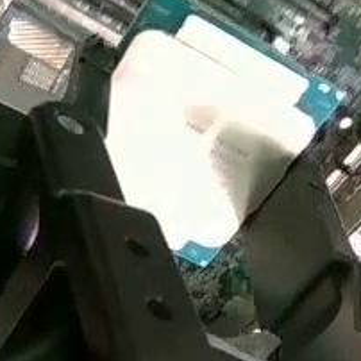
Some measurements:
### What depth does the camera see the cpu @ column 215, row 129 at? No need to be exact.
About 15 cm

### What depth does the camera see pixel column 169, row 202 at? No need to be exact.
About 15 cm

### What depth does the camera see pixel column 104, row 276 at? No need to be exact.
About 8 cm

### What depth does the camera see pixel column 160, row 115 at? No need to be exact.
About 14 cm

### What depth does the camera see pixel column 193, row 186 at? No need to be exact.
About 15 cm

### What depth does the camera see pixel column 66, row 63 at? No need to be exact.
About 33 cm

